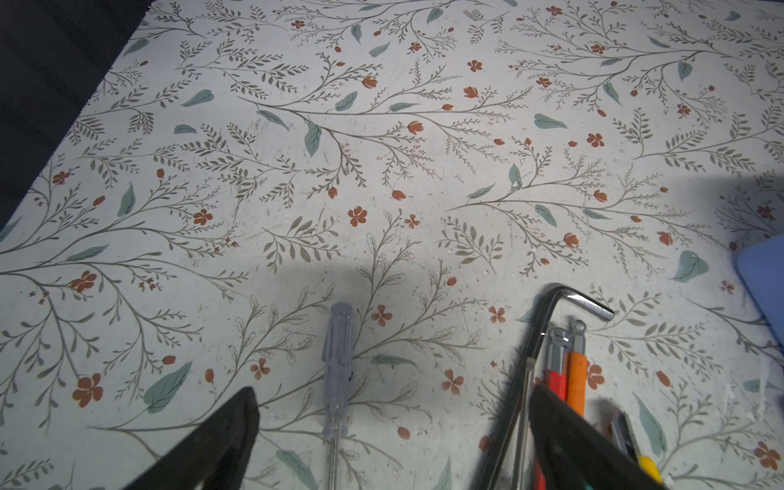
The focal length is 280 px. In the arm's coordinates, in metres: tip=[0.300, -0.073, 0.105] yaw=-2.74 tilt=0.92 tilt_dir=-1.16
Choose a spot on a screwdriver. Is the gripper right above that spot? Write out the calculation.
Screwdriver: at (339, 356)
Where the gripper would land: (390, 397)
Gap right in the image: about -0.033 m
Gap up in the image: about 0.022 m
Image right, in the arm's axes = (cos(yaw), sin(yaw)) = (cos(-2.74), sin(-2.74)) = (-0.920, -0.391)
Image up, in the arm's axes = (-sin(yaw), cos(yaw)) = (0.391, -0.920)
Move = gap right * image right + gap up * image up = -0.033 * (-0.920, -0.391) + 0.022 * (0.391, -0.920) = (0.039, -0.007) m
New position = tip + move = (0.300, -0.073) + (0.039, -0.007) = (0.339, -0.080) m
Length of the move = sqrt(0.039^2 + (-0.007)^2) = 0.040 m
Lined up (within 0.02 m)? 0.040 >= 0.02, so no
